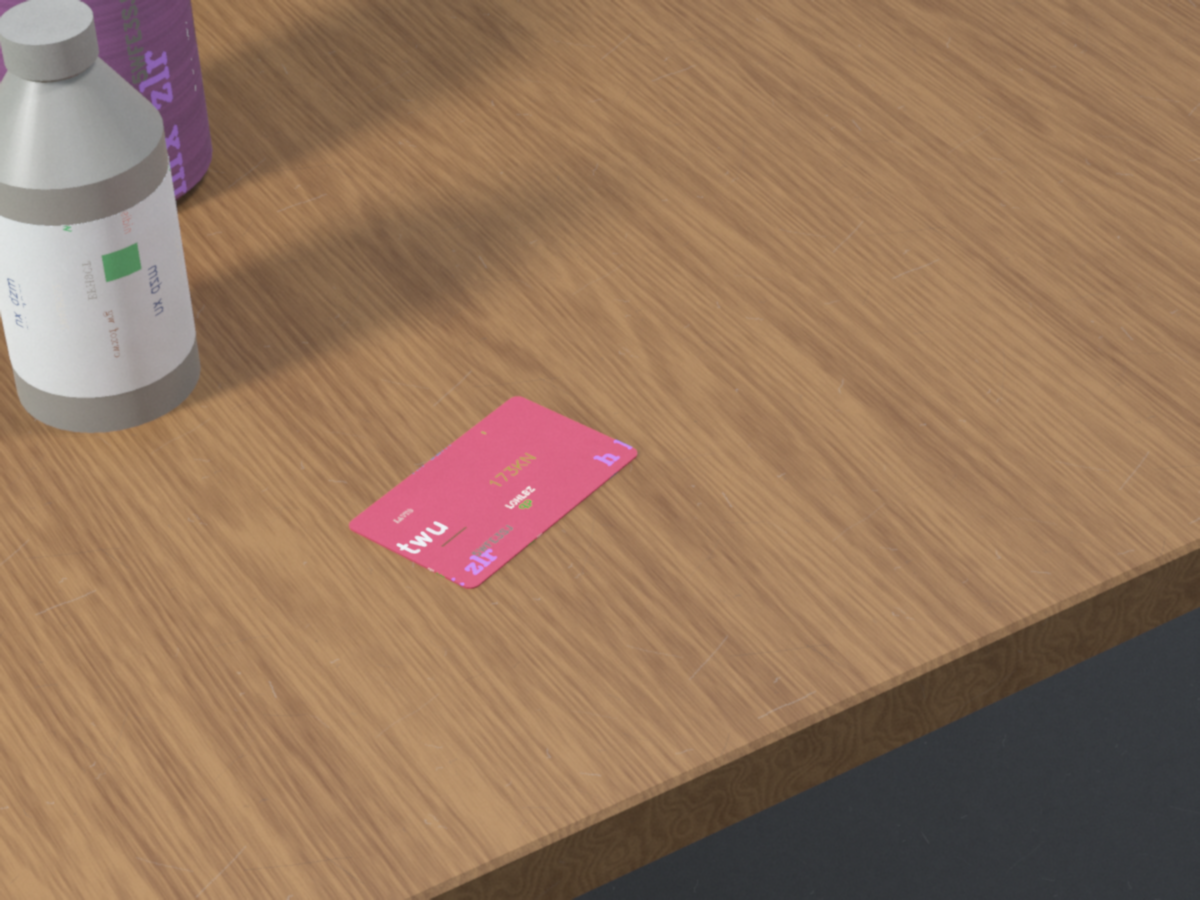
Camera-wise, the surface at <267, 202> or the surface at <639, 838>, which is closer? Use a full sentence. Looking at the surface at <267, 202> and the surface at <639, 838>, what sits nearer the lens is the surface at <639, 838>.
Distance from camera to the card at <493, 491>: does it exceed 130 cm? No.
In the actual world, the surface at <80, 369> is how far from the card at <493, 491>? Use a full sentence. A string stretched from the surface at <80, 369> to the card at <493, 491> would measure 14.5 cm.
